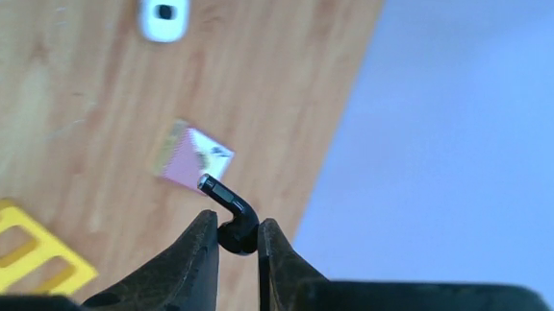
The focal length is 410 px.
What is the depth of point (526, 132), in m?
0.55
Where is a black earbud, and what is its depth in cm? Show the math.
Position in the image: (237, 232)
Edge pixels: (221, 183), (247, 254)
Span in the image = sqrt((247 - 221)^2 + (254 - 183)^2) = 76 px
Real span ≈ 2.6 cm
Distance = focal length * real span / span in the image = 410 * 2.6 / 76 = 14.0 cm
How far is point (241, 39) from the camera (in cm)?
47.4
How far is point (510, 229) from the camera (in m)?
0.56
